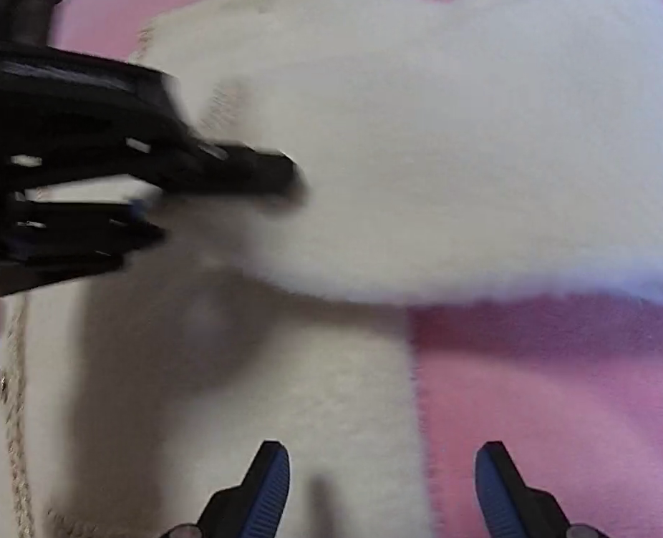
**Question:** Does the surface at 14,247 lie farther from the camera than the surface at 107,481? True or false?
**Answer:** False

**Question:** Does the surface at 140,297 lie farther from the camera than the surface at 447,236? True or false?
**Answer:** True

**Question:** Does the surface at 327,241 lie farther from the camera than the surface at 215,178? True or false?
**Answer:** True

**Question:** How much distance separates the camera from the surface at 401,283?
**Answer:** 15.5 cm

